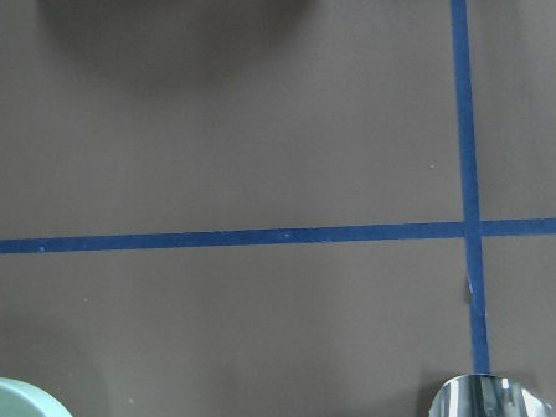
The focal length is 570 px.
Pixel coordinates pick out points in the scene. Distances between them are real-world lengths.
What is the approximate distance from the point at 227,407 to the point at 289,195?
0.476 feet

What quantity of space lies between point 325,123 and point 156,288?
159 millimetres

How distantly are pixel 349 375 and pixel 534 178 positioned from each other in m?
0.173

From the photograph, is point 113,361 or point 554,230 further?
point 113,361

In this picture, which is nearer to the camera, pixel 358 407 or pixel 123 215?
pixel 358 407

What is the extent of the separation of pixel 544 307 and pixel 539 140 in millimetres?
106

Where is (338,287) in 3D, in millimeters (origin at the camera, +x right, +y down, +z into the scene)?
(39, 51, 376)

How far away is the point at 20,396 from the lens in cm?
36.9

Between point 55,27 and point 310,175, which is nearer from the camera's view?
point 310,175

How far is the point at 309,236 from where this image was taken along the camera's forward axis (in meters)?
0.380

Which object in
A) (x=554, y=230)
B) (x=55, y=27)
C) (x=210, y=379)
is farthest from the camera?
(x=55, y=27)

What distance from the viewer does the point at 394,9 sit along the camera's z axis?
380 millimetres

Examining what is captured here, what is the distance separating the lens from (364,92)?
0.380 meters

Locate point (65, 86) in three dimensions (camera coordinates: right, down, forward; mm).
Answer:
(-151, -87, 408)

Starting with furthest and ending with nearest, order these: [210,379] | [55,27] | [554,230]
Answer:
[55,27] > [210,379] > [554,230]

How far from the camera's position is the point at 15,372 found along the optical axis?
0.404 meters

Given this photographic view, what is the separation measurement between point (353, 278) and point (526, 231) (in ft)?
0.375

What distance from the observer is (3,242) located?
0.408m

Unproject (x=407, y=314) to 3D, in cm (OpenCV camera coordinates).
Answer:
(8.3, 6.8, 37.0)

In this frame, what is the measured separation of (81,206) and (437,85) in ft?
0.840

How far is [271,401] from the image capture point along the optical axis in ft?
1.241

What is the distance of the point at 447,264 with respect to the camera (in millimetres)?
368

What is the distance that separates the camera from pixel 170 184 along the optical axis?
394 mm
